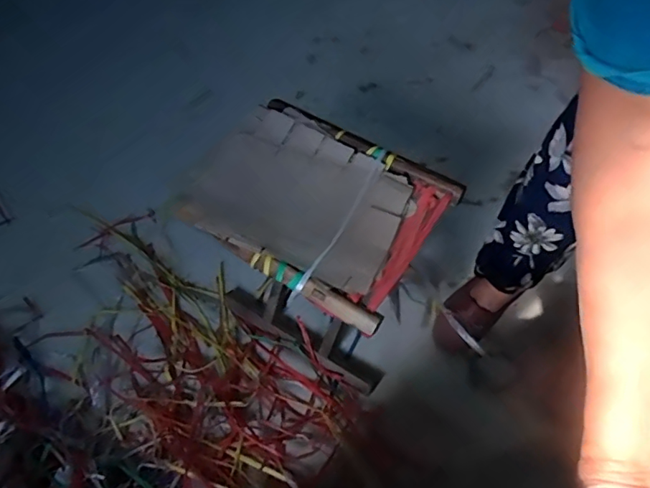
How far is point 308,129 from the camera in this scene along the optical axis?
70.6cm

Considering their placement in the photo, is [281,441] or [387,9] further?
[387,9]

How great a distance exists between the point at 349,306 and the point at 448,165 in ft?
1.999

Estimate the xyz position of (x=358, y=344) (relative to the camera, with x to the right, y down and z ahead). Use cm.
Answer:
(5.9, 17.6, 88.6)

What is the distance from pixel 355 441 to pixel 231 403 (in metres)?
0.212

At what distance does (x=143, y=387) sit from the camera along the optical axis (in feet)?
2.809

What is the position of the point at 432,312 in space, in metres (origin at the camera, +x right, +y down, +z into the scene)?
(0.192, 0.123, 0.901)

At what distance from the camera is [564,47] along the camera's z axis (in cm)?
115.0

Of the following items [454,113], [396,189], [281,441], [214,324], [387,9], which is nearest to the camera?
[396,189]

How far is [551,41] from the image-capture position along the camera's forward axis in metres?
1.167

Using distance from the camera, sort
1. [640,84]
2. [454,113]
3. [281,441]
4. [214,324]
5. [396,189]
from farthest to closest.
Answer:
[454,113] > [214,324] > [281,441] > [396,189] > [640,84]

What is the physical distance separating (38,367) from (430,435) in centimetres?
69.1

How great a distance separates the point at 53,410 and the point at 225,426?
298 mm

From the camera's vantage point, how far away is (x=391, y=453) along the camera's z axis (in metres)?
0.826

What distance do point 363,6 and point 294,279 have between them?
0.965 meters

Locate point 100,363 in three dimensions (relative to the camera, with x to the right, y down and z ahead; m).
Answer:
(-0.390, 0.208, 0.873)

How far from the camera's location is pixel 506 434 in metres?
0.827

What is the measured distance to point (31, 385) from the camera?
84.7 cm

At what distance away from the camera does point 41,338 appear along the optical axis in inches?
35.99

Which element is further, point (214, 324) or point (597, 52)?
point (214, 324)

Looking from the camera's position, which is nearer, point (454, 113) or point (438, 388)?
point (438, 388)

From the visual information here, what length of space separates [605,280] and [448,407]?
0.614m

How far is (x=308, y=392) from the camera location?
2.756 feet
